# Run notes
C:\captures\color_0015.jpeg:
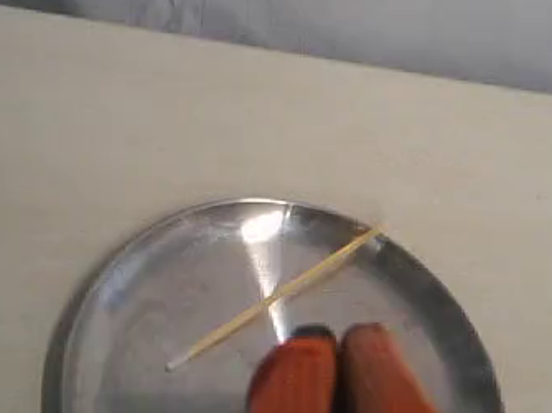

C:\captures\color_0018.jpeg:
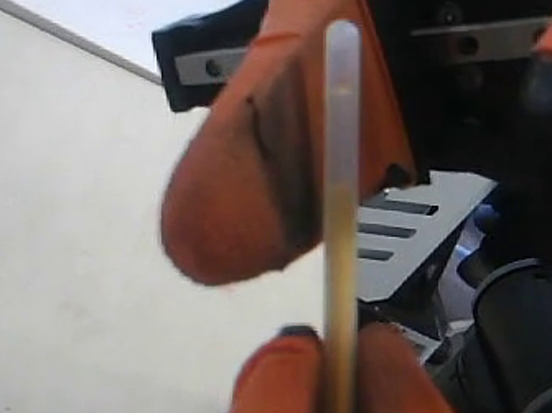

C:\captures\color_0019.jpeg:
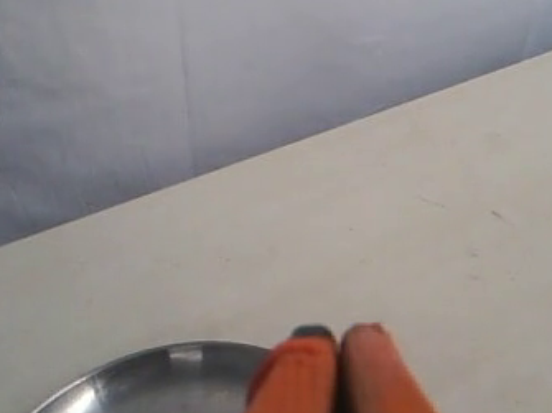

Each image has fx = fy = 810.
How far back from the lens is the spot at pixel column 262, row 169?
The spot at pixel column 262, row 169 is at a depth of 77.3 cm.

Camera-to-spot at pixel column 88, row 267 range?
Seen from the camera, the spot at pixel column 88, row 267 lies at a depth of 68.0 cm.

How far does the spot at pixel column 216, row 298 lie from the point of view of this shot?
From the viewpoint of this photo, the spot at pixel column 216, row 298 is 64.7 cm away.

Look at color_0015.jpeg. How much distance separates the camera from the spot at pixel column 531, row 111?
The estimated depth of the spot at pixel column 531, row 111 from the camera is 72.5 cm.

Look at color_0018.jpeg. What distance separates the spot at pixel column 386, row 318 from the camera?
The depth of the spot at pixel column 386, row 318 is 164.3 cm.

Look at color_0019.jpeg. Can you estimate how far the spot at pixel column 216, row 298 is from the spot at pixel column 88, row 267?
The estimated distance from the spot at pixel column 216, row 298 to the spot at pixel column 88, row 267 is 11.4 cm.

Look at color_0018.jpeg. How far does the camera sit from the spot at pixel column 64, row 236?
The spot at pixel column 64, row 236 lies at roughly 54.5 cm from the camera.

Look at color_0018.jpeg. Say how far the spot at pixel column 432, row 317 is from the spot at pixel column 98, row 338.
Going straight from the spot at pixel column 432, row 317 to the spot at pixel column 98, row 338 covers 136.9 cm.

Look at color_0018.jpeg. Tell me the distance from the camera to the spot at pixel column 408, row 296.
The depth of the spot at pixel column 408, row 296 is 167.3 cm.

